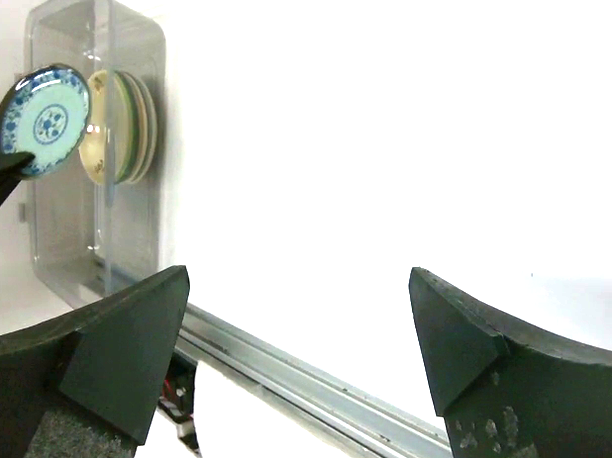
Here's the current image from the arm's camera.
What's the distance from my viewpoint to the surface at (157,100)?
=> 52.1 centimeters.
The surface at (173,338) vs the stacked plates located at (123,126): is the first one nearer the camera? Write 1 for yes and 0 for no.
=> 1
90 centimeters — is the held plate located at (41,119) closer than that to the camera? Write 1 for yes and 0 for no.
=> 1
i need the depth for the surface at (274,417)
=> 41.4 centimeters.
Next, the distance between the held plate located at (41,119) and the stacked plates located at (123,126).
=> 9.6 centimeters.
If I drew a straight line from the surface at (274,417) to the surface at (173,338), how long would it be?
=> 32.3 centimeters.
